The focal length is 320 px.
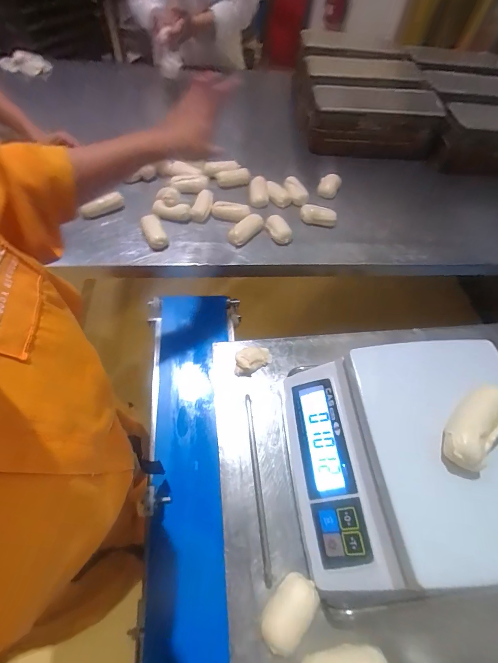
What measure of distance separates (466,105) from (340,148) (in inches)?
13.11

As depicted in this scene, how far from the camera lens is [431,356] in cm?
37.4

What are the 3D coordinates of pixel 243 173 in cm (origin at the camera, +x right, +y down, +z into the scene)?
(-1.5, -41.9, 85.1)

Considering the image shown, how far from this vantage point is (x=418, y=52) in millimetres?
1155

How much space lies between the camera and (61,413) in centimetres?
22.3

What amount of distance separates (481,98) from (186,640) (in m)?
1.381

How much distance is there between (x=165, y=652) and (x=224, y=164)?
101.4 centimetres

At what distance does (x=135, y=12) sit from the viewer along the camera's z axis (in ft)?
3.802

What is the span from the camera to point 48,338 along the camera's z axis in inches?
9.12

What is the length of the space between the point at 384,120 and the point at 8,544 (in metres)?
1.075

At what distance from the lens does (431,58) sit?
42.55 inches

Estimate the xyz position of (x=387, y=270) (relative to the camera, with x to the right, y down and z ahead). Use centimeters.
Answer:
(32.4, -14.3, 75.3)

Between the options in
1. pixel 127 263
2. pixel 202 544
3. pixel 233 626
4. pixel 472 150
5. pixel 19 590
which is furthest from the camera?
pixel 472 150

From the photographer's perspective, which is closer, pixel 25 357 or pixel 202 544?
pixel 25 357

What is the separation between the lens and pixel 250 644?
1.097 feet

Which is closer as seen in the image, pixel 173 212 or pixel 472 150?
pixel 173 212

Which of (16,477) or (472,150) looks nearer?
(16,477)

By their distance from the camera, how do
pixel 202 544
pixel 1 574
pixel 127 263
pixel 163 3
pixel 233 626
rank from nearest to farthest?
pixel 1 574 → pixel 233 626 → pixel 202 544 → pixel 127 263 → pixel 163 3

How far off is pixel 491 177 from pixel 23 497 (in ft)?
4.081

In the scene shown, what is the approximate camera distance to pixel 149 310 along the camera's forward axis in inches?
31.09

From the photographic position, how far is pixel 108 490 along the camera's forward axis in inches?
10.89

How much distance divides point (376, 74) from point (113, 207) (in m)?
0.852

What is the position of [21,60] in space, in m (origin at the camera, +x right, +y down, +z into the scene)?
(-0.815, -0.975, 1.152)
